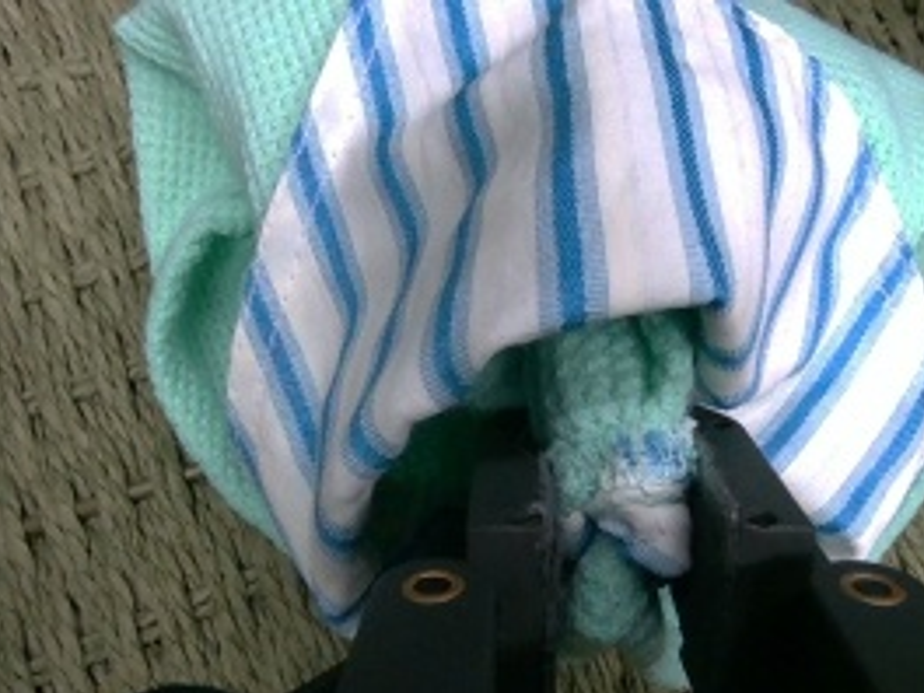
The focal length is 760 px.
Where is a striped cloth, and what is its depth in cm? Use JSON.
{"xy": [582, 162], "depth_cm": 7.4}
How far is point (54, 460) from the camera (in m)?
0.152
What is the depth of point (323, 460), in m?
0.090
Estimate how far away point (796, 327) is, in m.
0.089
